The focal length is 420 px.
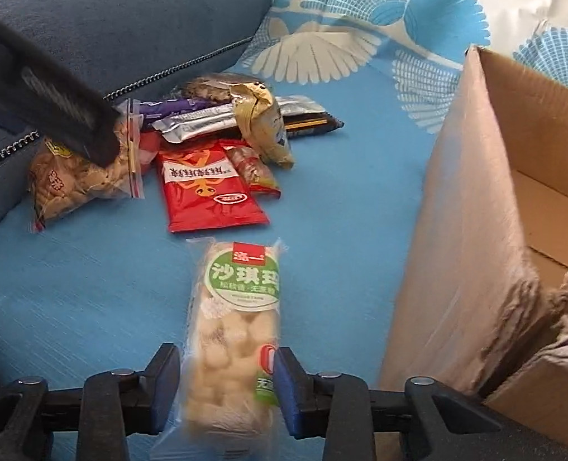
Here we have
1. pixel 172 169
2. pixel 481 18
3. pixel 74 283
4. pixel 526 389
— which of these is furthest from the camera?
pixel 481 18

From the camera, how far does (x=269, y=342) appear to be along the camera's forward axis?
14.0 centimetres

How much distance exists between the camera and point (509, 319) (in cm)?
8.3

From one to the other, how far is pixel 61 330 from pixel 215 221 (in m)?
0.12

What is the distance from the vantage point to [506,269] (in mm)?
89

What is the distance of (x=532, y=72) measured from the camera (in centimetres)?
30.8

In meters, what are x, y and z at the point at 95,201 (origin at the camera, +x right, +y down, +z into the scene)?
(-0.129, -0.021, 0.265)

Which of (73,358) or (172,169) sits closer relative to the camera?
(73,358)

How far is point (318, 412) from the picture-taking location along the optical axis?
3.40 inches

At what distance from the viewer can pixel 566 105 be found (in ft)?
1.02

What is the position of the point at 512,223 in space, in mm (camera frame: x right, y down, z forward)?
(60, -3, 97)

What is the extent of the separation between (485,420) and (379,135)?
1.217 feet

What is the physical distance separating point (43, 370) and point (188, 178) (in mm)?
165

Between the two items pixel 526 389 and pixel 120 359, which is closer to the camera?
pixel 526 389

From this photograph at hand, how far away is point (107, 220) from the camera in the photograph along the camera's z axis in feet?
0.83

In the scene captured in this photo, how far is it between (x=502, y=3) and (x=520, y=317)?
0.58m

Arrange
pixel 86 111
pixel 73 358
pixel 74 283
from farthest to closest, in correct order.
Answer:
pixel 74 283 > pixel 73 358 > pixel 86 111

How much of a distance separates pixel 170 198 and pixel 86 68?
133 millimetres

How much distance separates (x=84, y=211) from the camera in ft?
0.84

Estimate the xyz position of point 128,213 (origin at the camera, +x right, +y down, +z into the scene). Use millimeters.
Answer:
(-102, -12, 263)

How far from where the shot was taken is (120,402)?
0.07m

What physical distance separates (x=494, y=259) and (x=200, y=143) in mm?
266

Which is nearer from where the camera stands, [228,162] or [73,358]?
[73,358]
